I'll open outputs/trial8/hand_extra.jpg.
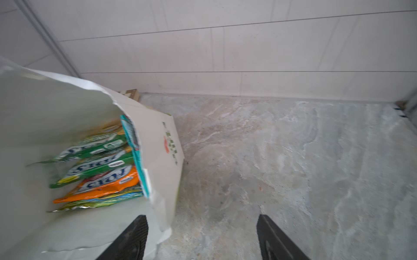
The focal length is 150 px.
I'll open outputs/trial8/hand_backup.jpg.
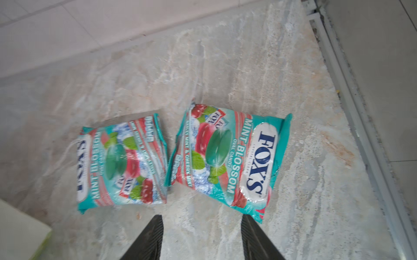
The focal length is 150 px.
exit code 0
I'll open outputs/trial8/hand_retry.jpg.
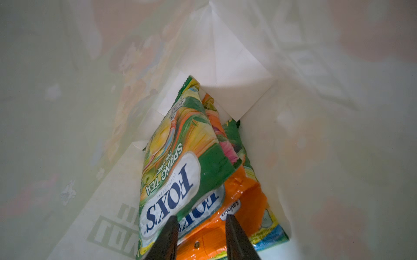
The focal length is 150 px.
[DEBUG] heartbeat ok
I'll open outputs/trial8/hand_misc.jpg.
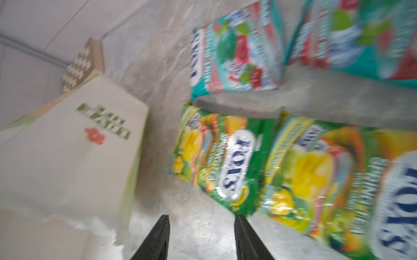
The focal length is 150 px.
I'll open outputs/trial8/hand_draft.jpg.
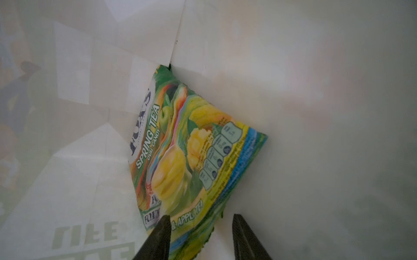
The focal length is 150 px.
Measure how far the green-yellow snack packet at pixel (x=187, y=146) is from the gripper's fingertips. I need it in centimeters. 4.8 cm.
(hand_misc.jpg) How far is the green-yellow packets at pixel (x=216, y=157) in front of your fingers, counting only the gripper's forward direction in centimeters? 12.7 cm.
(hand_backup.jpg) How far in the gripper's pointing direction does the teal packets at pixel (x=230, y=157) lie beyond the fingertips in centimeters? 10.6 cm.
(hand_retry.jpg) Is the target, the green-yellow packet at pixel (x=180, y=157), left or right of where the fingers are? Left.
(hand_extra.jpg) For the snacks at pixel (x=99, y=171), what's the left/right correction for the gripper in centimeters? Left: 16.9 cm.
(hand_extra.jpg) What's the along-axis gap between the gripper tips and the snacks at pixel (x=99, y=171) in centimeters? 13.9 cm.
